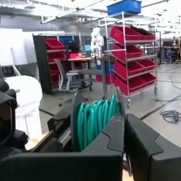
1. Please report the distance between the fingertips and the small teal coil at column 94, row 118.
21 millimetres
